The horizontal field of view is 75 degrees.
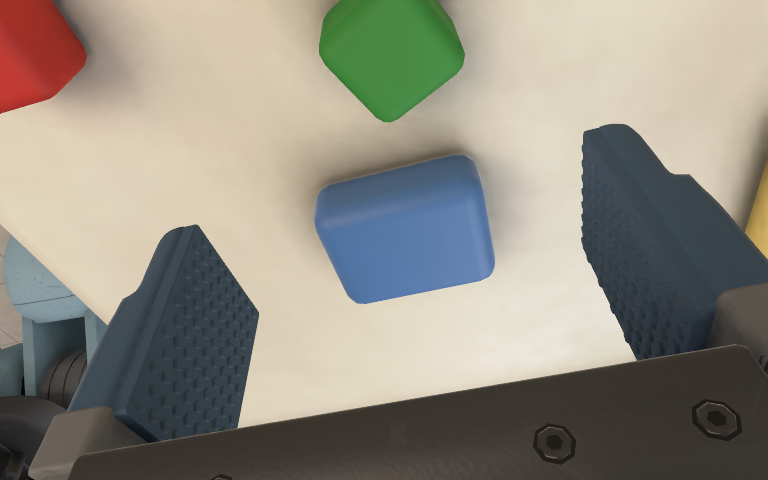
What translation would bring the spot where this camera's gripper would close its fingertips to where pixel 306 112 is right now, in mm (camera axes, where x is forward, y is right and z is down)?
(198, -55, -83)

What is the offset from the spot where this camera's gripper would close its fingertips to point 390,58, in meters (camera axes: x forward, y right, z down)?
(0.118, 0.000, -0.090)

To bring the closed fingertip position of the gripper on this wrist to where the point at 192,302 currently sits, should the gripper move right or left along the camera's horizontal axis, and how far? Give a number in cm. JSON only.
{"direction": "left", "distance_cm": 4.8}

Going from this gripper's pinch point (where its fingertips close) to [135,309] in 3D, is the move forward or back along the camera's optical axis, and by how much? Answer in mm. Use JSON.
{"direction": "back", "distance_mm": 25}

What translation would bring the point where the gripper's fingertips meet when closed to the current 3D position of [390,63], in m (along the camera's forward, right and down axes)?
(0.120, 0.000, -0.088)

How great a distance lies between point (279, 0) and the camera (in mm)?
282

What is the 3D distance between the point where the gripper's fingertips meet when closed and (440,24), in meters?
0.155

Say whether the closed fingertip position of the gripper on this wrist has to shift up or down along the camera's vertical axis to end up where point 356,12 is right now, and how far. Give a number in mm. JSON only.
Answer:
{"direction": "up", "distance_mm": 108}

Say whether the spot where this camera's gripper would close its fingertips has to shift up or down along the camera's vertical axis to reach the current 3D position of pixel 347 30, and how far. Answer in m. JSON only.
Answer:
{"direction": "up", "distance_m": 0.101}

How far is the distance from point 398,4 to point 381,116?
5.9 cm

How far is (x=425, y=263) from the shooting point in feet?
1.176

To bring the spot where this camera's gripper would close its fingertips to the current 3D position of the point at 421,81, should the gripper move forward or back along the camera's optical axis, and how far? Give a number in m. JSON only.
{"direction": "forward", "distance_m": 0.127}

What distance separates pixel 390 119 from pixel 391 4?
61mm

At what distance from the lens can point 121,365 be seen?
0.095 m

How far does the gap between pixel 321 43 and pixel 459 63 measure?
7.1cm

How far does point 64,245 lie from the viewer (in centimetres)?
40.2

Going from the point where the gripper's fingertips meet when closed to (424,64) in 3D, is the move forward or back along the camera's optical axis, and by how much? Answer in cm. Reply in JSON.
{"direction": "forward", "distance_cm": 12.1}

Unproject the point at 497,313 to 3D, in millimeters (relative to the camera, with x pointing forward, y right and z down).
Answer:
(480, 110, 71)

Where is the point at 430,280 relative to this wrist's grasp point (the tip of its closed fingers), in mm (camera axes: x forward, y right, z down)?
(239, 31, 32)

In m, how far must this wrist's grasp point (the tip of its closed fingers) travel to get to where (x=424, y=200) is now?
0.195
